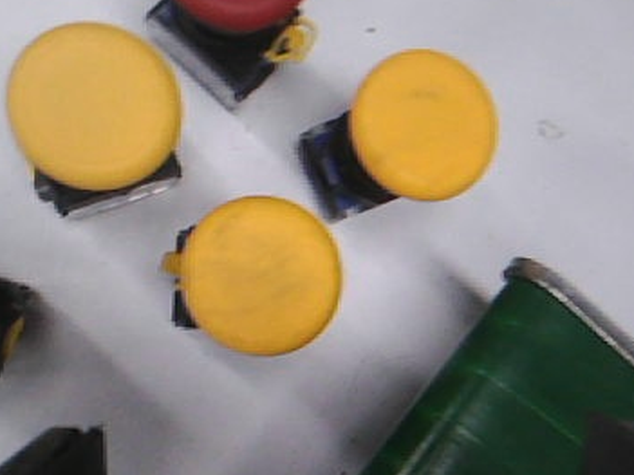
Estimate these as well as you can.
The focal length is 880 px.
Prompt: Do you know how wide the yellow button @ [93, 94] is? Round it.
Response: 4 centimeters

